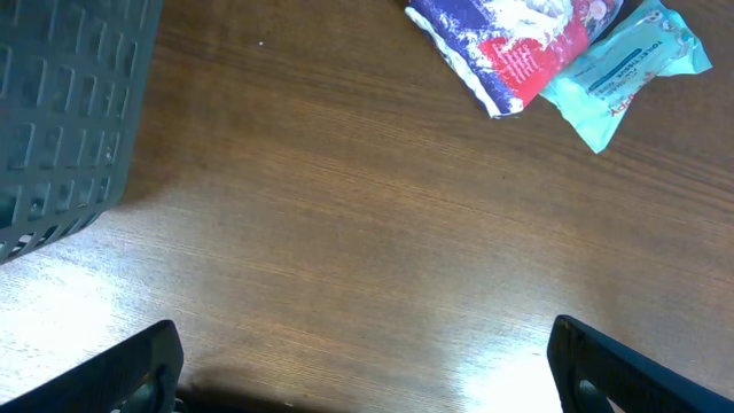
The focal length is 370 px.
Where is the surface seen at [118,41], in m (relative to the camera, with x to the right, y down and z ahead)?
(-0.187, -0.124, 0.276)

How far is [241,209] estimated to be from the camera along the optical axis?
0.355 metres

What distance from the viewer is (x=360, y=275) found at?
14.38 inches

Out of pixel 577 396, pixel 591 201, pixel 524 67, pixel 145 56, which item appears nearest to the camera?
pixel 577 396

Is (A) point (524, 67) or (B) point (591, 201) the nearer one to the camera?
(A) point (524, 67)

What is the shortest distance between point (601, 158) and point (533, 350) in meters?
0.203

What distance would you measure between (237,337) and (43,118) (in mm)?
244

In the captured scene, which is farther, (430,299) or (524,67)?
(430,299)

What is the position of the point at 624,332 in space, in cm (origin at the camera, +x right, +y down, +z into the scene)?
(26.4, 12.9, 38.0)

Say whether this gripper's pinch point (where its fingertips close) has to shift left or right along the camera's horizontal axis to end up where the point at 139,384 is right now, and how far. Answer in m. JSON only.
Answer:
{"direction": "left", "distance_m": 0.048}

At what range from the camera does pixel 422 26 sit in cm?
31.0

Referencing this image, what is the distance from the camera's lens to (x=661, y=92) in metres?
0.354

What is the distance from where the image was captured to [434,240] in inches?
14.31

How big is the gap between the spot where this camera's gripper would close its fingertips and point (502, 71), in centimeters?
26.4

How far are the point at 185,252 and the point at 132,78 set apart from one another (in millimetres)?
161

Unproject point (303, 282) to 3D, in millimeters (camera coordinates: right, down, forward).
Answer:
(-63, 74, 364)

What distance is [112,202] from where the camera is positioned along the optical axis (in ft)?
1.099

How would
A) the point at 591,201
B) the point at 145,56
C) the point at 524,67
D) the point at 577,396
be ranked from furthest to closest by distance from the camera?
1. the point at 591,201
2. the point at 145,56
3. the point at 524,67
4. the point at 577,396

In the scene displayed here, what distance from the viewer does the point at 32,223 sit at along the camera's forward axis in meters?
0.235

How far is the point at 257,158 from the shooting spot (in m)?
0.350

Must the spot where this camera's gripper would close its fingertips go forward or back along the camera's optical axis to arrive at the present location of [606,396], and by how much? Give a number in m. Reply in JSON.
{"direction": "back", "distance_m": 0.022}

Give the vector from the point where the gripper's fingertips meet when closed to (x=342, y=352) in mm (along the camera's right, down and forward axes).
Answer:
(-25, 112, 278)

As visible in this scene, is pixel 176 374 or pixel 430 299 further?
pixel 430 299

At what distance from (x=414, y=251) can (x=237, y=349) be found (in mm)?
201

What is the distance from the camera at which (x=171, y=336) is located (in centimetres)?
9.1

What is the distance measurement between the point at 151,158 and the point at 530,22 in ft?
1.135

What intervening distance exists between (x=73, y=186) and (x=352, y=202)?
21.9 centimetres
